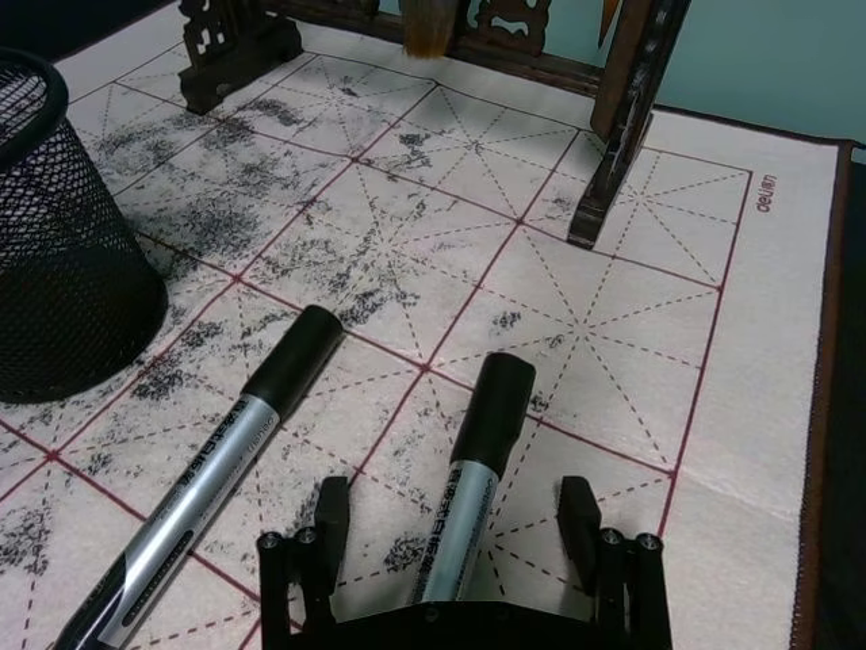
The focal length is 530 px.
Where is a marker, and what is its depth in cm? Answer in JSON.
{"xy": [106, 619], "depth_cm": 14.9}
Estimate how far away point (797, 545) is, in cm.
17.2
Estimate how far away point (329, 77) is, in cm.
36.2
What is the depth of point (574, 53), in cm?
34.3
